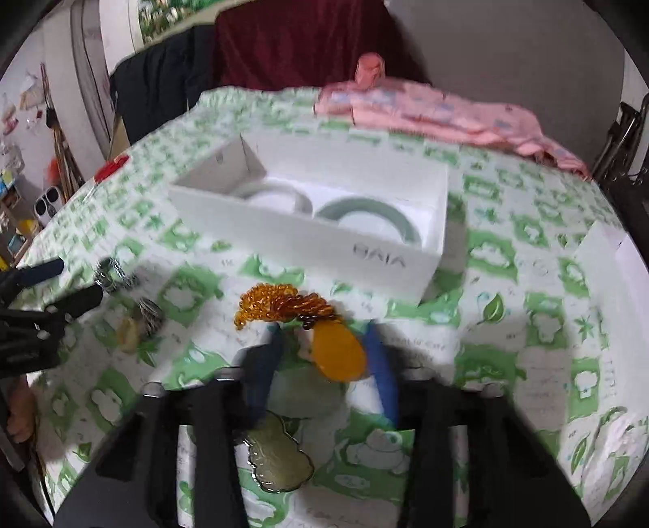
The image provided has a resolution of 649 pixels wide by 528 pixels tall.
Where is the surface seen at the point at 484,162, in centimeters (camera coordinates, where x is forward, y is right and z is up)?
(24.2, 20.1, 12.8)

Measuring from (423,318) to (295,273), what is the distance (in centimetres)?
8.0

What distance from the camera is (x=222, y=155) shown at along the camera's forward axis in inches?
7.44

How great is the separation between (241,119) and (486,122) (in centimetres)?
42.7

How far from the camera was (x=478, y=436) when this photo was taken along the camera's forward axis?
0.168 feet

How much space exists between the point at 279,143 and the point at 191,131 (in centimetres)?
30.3

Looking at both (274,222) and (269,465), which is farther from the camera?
(274,222)

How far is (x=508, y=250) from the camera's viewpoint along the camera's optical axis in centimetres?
15.4

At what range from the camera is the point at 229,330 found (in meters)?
0.129

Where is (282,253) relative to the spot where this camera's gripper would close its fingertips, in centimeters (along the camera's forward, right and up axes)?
(1.8, -2.5, 4.4)

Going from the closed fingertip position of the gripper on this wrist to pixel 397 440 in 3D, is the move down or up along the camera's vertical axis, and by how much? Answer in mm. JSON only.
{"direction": "down", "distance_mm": 42}

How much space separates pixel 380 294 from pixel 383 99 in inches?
14.63

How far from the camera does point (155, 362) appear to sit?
0.114 m

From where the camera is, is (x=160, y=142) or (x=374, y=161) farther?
(x=160, y=142)

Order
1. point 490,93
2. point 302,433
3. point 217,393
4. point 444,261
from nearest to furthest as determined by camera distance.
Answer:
point 217,393, point 302,433, point 444,261, point 490,93

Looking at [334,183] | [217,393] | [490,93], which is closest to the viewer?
[217,393]

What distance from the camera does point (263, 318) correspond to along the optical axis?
121 mm

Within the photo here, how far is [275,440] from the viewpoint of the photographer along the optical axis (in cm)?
9.2

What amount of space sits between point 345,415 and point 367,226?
12.3 centimetres

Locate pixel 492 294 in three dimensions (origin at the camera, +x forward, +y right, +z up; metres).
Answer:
(0.133, 0.109, -0.018)

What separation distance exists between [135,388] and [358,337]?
13.4 centimetres

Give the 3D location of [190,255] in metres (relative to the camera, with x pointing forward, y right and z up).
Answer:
(0.167, -0.099, 0.008)

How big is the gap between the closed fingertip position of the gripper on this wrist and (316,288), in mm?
28

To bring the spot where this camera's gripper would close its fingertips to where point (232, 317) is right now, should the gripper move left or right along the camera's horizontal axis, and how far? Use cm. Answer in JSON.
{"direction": "left", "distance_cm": 5.3}

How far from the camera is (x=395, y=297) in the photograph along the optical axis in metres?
0.134

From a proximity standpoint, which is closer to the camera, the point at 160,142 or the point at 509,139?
the point at 509,139

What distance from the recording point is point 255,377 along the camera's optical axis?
0.078m
